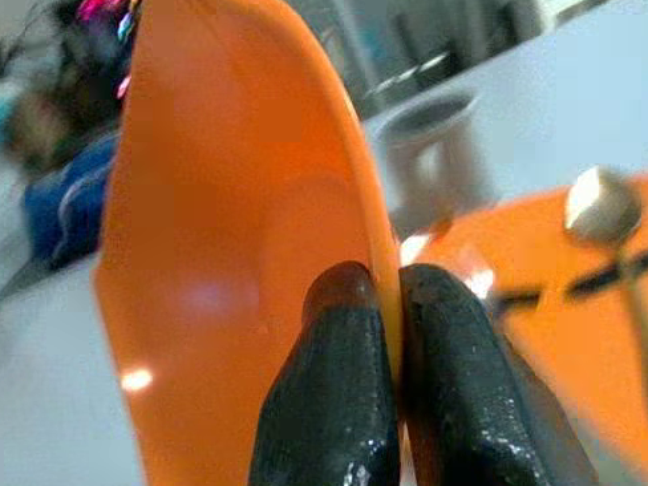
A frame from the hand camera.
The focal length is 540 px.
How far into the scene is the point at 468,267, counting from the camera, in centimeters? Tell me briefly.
Roughly 31.8 cm.
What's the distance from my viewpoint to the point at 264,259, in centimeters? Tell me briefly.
Estimated at 18.1 cm.
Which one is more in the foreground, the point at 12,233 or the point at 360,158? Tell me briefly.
That would be the point at 360,158.
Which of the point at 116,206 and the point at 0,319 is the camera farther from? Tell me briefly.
The point at 0,319 is further.
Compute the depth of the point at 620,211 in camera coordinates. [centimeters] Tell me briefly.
Depth: 28.9 cm.
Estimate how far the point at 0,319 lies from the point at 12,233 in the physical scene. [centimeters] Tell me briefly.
The distance is about 27.9 cm.
